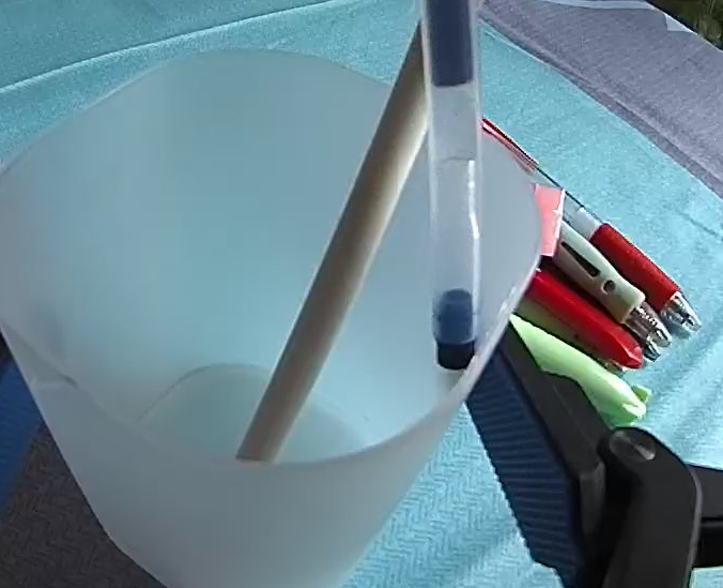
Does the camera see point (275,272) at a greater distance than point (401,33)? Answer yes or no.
no

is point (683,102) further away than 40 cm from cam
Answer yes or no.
no

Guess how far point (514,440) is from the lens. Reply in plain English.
Its depth is about 9.7 cm.

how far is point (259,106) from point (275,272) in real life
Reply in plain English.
I get 3.9 cm.

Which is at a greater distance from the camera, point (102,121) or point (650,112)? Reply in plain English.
Point (650,112) is further away.

